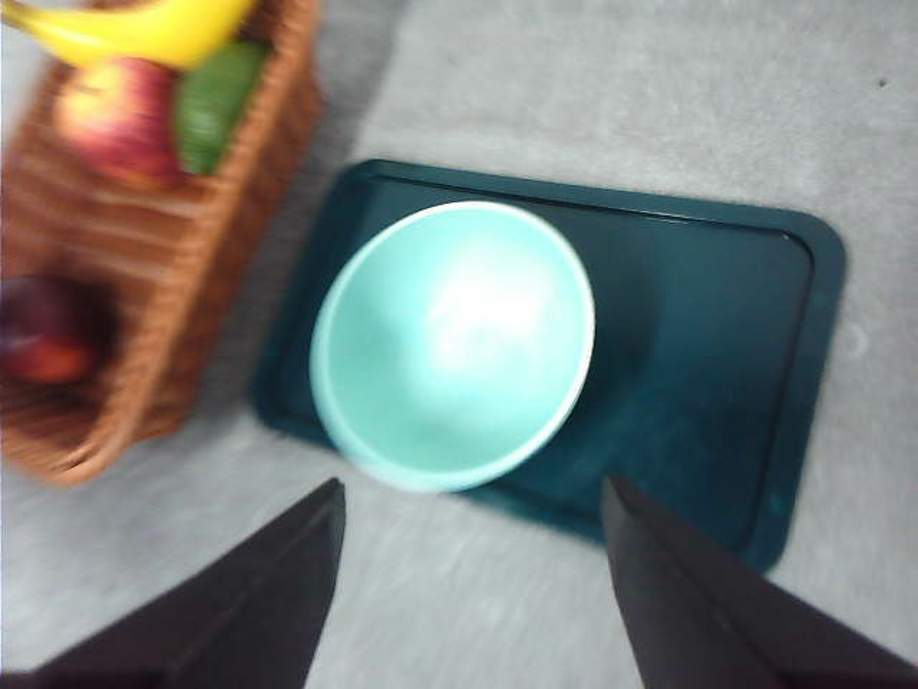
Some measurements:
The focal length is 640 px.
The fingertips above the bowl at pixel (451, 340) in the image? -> No.
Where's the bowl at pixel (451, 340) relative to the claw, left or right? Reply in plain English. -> Left, judging by the image.
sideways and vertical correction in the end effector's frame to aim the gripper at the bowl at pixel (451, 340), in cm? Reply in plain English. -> You'd move 1.0 centimeters left and 4.3 centimeters down.
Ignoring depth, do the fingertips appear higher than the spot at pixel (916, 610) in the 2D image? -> Yes.
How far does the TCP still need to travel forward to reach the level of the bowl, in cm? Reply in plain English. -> About 19.6 centimeters, forward only.
